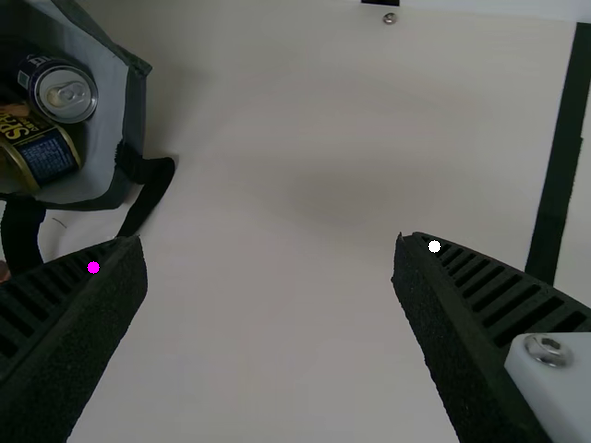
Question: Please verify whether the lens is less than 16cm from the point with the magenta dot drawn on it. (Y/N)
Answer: Y

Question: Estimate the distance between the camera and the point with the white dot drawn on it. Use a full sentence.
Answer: The estimated depth of the point with the white dot drawn on it from the camera is 11cm.

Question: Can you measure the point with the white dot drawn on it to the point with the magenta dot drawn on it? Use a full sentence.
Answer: The point with the white dot drawn on it and the point with the magenta dot drawn on it sit about 9cm from each other.

